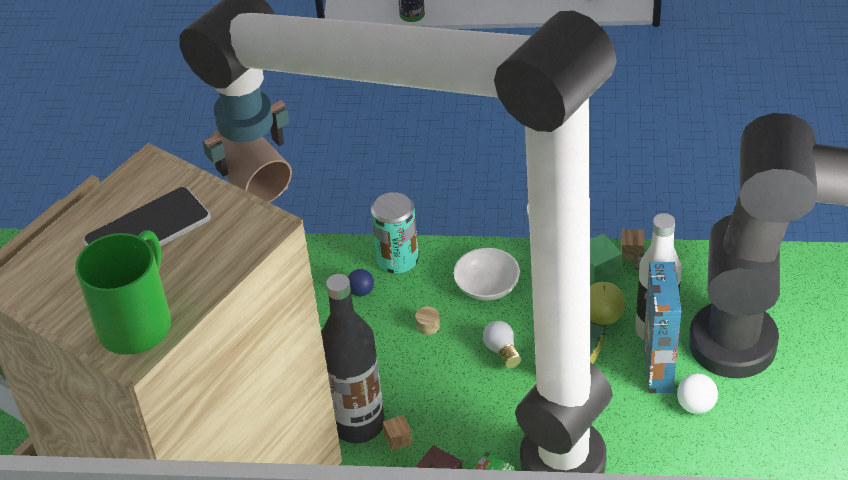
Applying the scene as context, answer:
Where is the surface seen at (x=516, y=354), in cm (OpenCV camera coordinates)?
(13.5, 16.7, 223.0)

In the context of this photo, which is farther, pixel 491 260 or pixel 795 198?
pixel 491 260

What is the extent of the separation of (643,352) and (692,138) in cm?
130.0

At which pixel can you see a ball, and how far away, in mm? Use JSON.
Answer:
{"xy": [697, 393], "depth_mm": 2138}

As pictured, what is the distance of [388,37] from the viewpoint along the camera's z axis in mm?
1749

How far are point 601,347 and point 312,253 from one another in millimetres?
493

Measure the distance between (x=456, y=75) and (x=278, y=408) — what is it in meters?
0.520

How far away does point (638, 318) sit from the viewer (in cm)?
225.7

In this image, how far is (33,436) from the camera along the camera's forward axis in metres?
1.946

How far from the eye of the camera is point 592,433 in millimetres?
2121

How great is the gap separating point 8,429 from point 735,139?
1.863 metres

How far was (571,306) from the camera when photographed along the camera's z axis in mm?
1845

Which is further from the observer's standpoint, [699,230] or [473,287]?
[699,230]

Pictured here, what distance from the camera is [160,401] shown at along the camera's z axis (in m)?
1.704

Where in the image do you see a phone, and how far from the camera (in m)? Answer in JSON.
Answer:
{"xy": [159, 218], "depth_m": 1.811}

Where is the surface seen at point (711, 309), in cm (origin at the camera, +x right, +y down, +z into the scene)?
(41.4, 10.0, 220.1)

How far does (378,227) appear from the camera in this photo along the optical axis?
232.7cm

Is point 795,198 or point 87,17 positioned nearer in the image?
point 795,198

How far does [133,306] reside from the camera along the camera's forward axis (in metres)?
1.628
